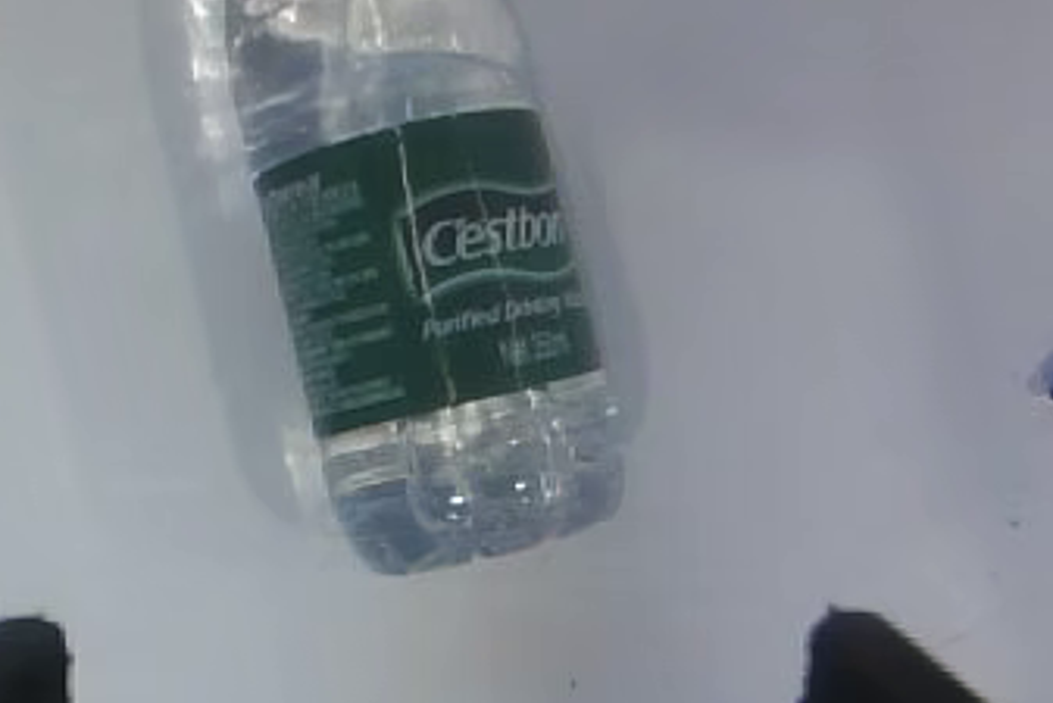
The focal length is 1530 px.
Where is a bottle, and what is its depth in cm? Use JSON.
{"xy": [464, 417], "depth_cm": 28.2}
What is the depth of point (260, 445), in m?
0.34
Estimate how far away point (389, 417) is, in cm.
28.5
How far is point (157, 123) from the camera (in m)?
0.34
